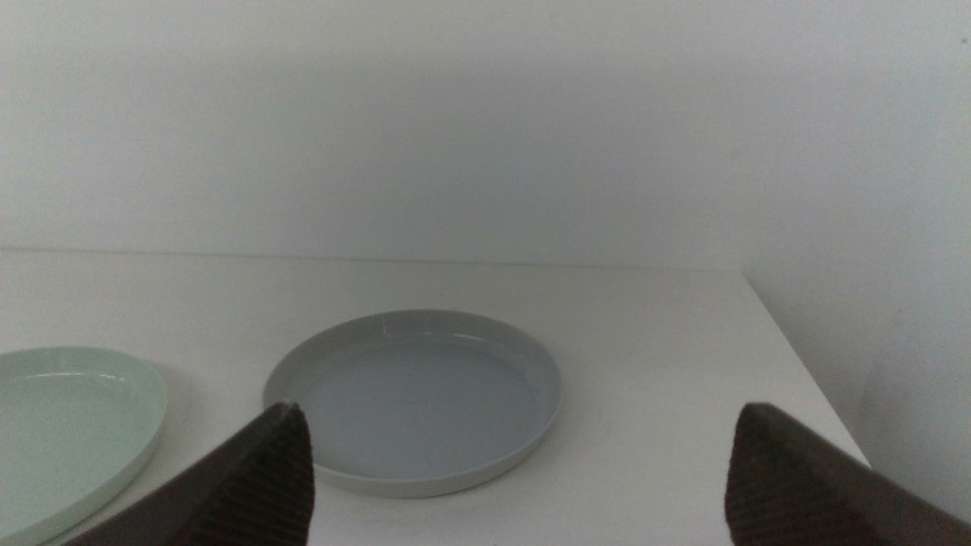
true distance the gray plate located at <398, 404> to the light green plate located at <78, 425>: 19.0 cm
